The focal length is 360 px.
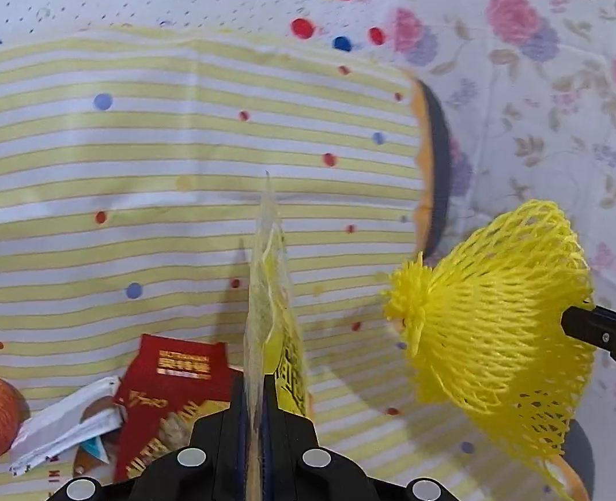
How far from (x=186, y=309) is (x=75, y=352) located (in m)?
0.112

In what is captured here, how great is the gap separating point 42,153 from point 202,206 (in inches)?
5.63

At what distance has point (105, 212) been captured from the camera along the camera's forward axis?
0.798 ft

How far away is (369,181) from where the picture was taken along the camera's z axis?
38.8 cm

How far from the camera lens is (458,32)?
0.554 metres

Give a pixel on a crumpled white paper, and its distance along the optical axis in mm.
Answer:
(64, 429), 201 mm

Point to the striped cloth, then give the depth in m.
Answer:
[75, 195], 0.227 m

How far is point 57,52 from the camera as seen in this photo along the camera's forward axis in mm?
208

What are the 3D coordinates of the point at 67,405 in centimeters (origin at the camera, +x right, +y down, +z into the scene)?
(-20.3, 12.8, 23.0)

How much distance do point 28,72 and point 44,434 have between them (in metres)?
0.300

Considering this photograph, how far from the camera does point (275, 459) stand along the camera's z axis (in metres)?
0.071

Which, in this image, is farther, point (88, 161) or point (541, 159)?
point (541, 159)

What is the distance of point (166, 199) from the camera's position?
0.272 metres

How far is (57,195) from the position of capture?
0.218 metres

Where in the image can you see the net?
(502, 322)

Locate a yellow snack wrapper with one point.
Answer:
(269,311)

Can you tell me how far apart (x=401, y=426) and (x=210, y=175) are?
290 mm

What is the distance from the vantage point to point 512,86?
510 mm

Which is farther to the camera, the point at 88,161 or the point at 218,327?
the point at 218,327

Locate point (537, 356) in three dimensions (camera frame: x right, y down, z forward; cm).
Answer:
(14.8, 5.8, 18.3)

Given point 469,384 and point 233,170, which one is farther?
point 233,170
